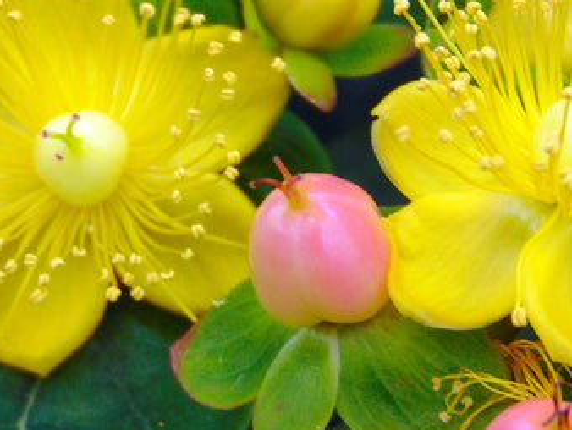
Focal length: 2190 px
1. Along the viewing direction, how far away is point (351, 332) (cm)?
Approximately 15.3 centimeters.
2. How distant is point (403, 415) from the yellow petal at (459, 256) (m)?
It's about 0.012 meters.
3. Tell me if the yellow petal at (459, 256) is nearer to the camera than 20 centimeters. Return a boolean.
true
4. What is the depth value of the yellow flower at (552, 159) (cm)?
The depth is 14.9 centimeters.
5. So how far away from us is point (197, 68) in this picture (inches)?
It's about 6.7 inches away.
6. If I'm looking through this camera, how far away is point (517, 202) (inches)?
6.1 inches, roughly.
